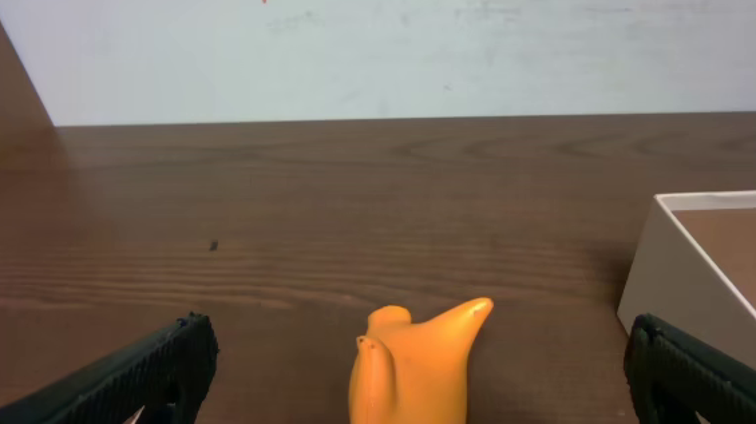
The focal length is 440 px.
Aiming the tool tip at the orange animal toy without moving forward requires 2 millimetres left and 94 millimetres down.
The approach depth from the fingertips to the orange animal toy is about 71 millimetres.
